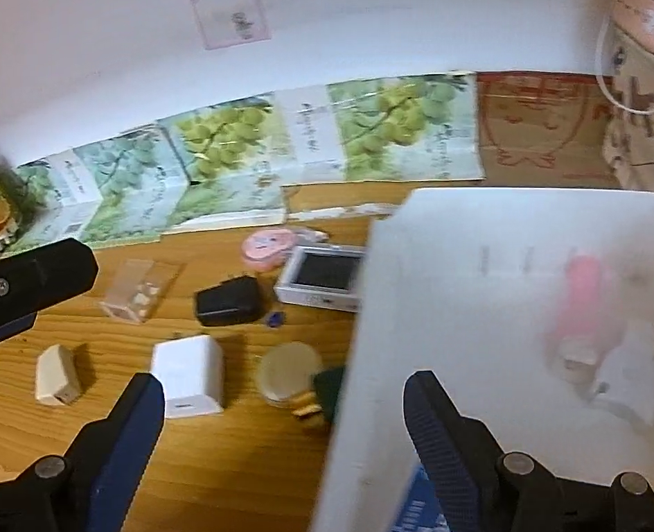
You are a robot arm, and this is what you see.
Operator: Need the closer of the spot at pixel 542,191 and the spot at pixel 440,47 to the camera.
Robot: the spot at pixel 542,191
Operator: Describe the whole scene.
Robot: A two-fingered black gripper reaches over a wooden table scattered with small items, including a white cube, a black block-shaped object and a clear plastic box. A large white translucent bin stands on the right with a few things inside, among them something pink. Behind them, sheets printed with green grapes and a piece of brown cardboard line the base of a white wall.
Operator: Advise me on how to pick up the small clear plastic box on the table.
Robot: Grip it gently by its opposite sides and keep it level, so the thin plastic doesn't crack and the contents don't spill.
Operator: Depth ordering question: the white charger located at 188,377 in front of the spot at pixel 264,143 relative to the camera?
Robot: yes
Operator: What's the range from the camera to the spot at pixel 329,155? No need to be exact. Write numbers in words.
Robot: four hundred ninety-three millimetres
Operator: If you stretched a string from the white charger located at 188,377 straight to the spot at pixel 619,386, how long would it be? No need to be exact. Write numbers in words.
Robot: three hundred ten millimetres
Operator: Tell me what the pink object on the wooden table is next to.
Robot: It is next to a small silver-framed device with a dark screen.
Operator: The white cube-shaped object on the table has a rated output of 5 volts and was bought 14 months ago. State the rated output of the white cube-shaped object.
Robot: 5 volts
